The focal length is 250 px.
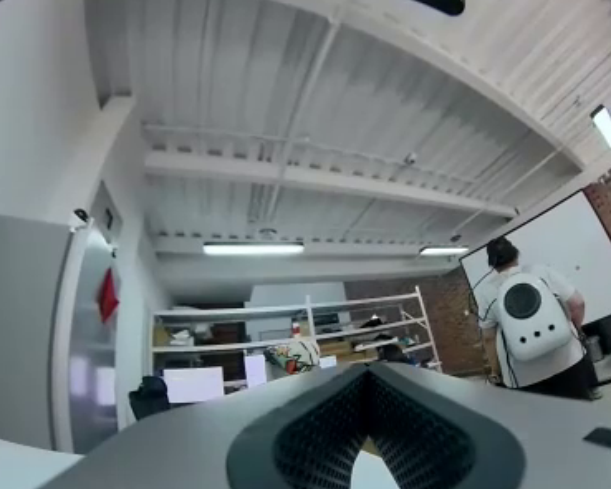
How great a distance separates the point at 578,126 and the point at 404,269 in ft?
12.812

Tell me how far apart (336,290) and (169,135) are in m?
4.125

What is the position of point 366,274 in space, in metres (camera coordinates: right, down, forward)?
(1.127, 0.566, 4.549)

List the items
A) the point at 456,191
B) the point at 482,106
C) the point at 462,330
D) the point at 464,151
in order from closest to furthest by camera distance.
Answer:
1. the point at 482,106
2. the point at 464,151
3. the point at 456,191
4. the point at 462,330

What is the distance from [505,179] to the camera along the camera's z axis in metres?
2.862

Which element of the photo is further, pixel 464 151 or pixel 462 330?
pixel 462 330

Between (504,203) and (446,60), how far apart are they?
338.4 centimetres

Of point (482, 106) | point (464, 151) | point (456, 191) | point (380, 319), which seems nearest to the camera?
point (482, 106)

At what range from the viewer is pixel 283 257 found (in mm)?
4162

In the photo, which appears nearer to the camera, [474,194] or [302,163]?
[302,163]

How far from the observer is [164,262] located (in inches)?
141.69

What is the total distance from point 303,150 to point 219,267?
2303 mm

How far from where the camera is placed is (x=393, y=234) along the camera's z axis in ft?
13.766

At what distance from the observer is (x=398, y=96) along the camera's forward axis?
5.945 ft

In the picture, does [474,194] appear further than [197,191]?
Yes

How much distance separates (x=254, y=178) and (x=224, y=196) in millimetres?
669

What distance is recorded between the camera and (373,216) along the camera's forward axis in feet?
11.727

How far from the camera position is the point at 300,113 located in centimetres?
172.0

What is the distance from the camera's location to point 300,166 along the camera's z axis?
2535 millimetres

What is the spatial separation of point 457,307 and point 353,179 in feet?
13.316

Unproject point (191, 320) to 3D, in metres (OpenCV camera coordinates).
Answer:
(-1.570, 1.018, 3.336)

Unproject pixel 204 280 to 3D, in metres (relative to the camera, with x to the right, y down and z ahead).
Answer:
(-1.532, 0.544, 3.797)

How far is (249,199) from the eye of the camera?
2949mm
